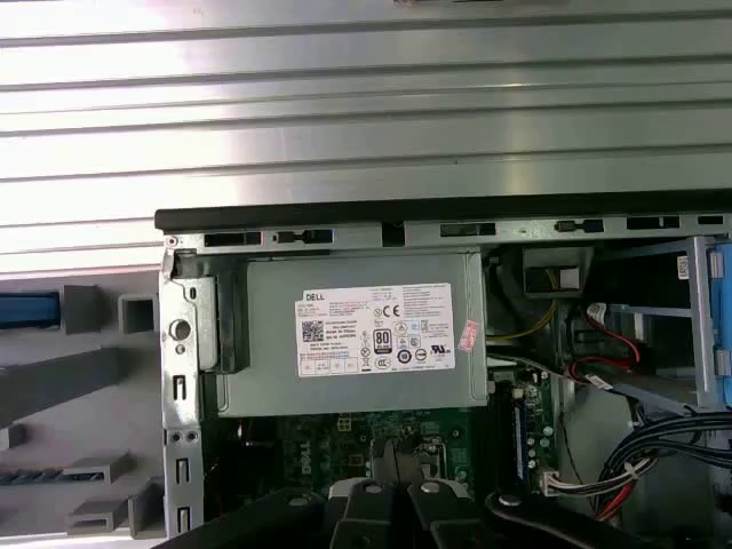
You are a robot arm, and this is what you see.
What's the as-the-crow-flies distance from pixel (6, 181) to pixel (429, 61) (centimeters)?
37 cm
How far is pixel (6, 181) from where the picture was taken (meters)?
0.38 m
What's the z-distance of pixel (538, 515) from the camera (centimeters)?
10 cm
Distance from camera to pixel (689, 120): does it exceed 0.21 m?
yes
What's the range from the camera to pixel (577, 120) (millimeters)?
388 mm
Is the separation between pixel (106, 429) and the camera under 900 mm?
yes
